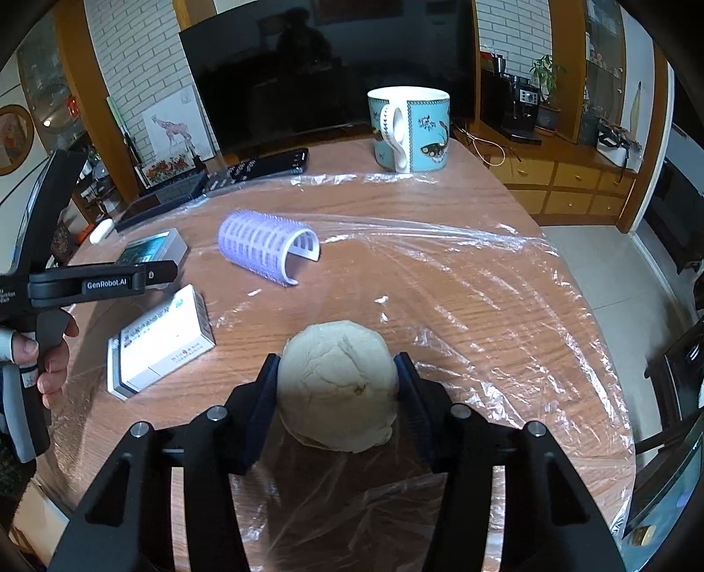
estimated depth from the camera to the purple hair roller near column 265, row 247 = 17 cm.
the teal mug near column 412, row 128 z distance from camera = 21 cm.
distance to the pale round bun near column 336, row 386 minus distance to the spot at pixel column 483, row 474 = 5 cm.
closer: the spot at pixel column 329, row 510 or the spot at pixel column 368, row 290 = The spot at pixel column 329, row 510.
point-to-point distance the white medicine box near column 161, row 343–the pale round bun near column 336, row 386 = 13 cm.
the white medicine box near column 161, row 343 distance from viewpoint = 15 cm.
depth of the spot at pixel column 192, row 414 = 14 cm.
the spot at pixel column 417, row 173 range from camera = 25 cm.
